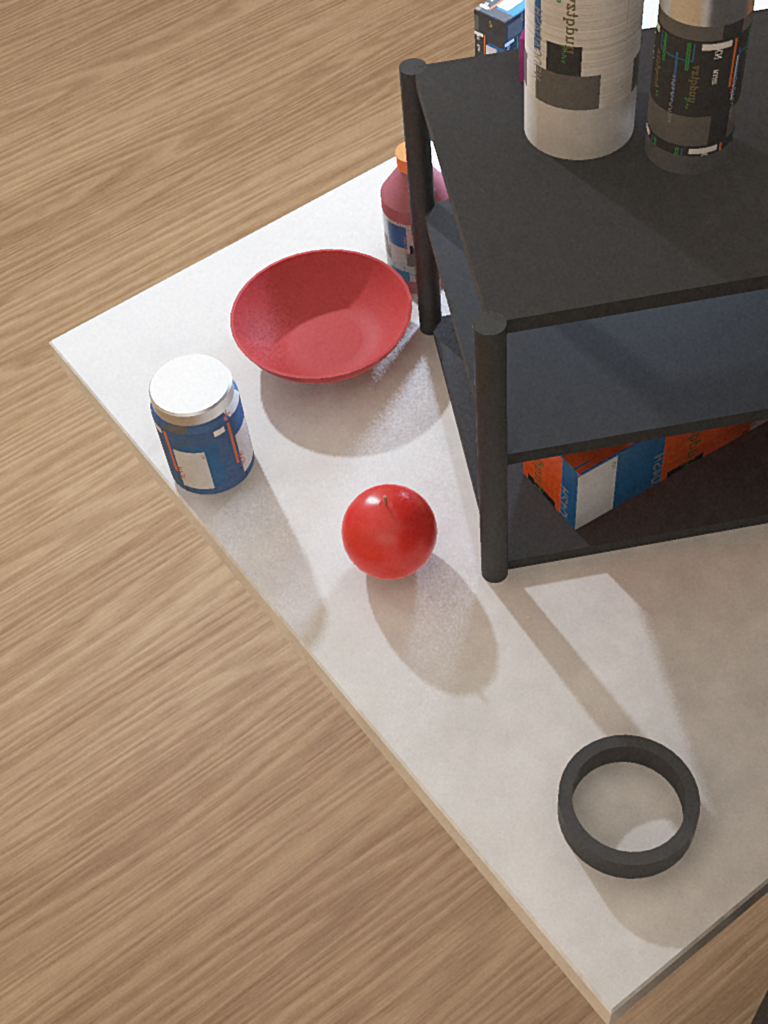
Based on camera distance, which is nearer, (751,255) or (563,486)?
(751,255)

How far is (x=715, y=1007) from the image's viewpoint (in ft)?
5.19

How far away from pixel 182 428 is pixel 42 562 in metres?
1.12

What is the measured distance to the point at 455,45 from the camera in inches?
111.11

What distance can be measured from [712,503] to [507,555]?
0.17 meters

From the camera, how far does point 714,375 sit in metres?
0.94

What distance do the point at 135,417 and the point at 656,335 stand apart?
1.517ft

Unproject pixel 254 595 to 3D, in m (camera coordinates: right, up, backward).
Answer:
(-0.104, -0.067, -1.049)

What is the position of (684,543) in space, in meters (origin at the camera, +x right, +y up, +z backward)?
(0.236, -0.025, -1.024)

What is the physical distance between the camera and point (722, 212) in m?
0.85

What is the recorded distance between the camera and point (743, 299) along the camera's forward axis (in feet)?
3.22

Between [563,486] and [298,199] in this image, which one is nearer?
[563,486]

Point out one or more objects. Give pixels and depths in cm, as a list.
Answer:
- jar [201,424]: 102.2 cm

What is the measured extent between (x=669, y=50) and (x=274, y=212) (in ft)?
5.88

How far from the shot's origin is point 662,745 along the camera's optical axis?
0.90 metres

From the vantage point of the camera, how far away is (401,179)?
113.5 centimetres

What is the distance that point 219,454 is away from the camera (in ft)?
3.44

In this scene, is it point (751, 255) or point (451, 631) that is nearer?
point (751, 255)
